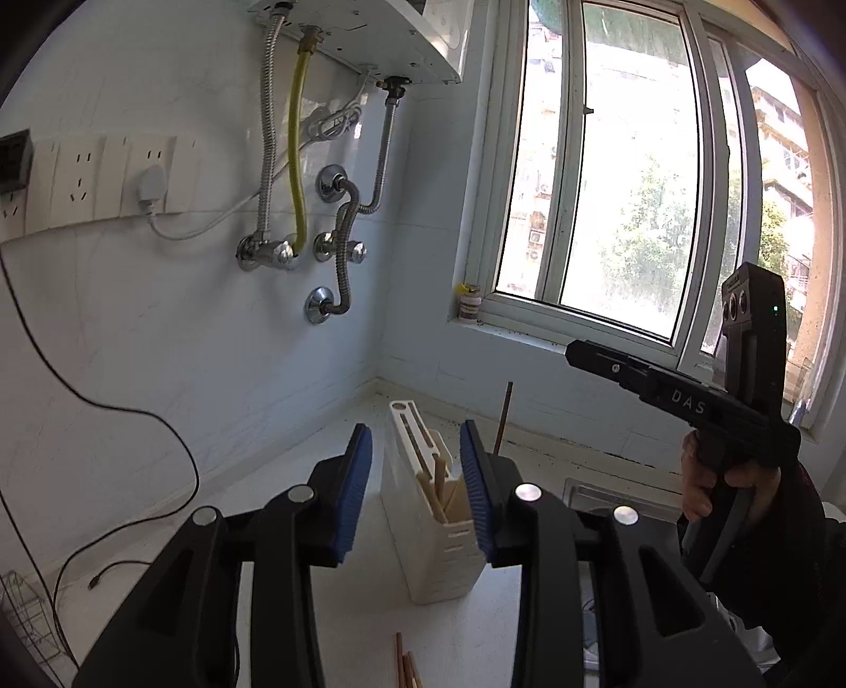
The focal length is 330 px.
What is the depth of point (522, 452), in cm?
63.3
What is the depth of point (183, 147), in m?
0.226
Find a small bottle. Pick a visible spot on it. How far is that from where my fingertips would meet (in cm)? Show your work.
Where the fingertips would meet: at (417, 440), depth: about 13.1 cm
Small bottle: at (471, 295), depth: about 66.1 cm
Forward = object depth - fingertip depth = 66.1 - 13.1 = 53.0 cm
Right of the fingertips: about 11.1 cm
Down from the fingertips: about -16.0 cm
Distance = sqrt(forward^2 + right^2 + down^2) = sqrt(53.0^2 + 11.1^2 + (-16.0)^2) = 56.5 cm
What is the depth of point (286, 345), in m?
0.496
